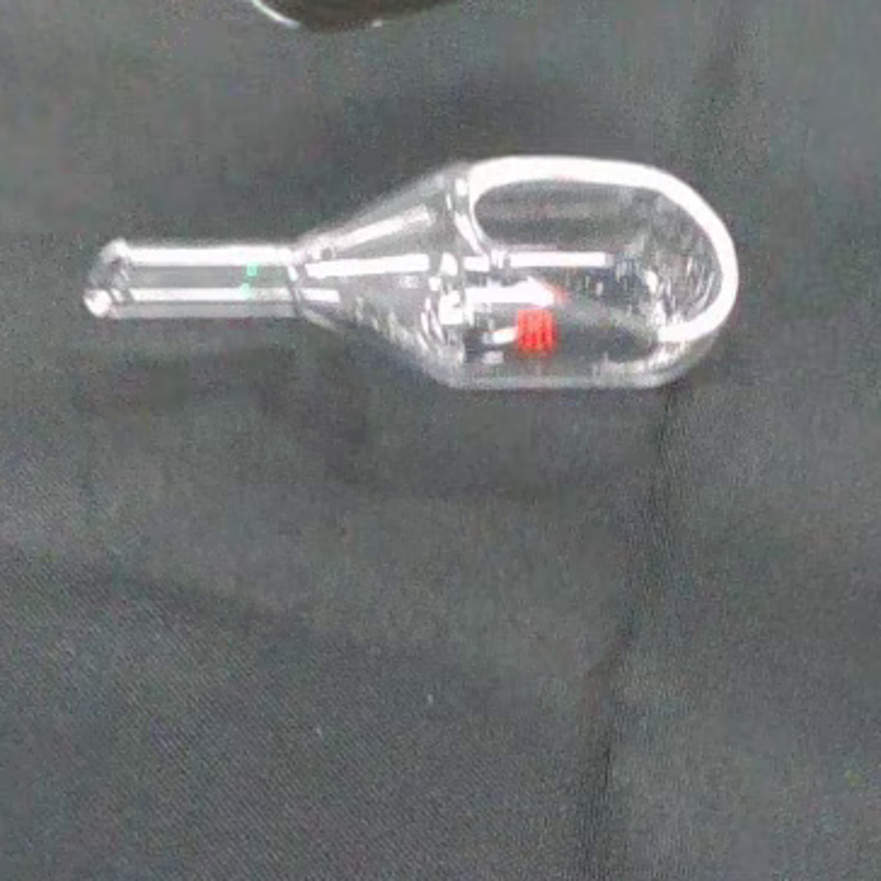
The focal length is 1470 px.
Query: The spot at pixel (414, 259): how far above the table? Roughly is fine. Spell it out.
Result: two centimetres
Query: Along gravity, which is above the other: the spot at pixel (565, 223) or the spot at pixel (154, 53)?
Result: the spot at pixel (565, 223)
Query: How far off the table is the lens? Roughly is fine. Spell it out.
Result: twenty-one centimetres
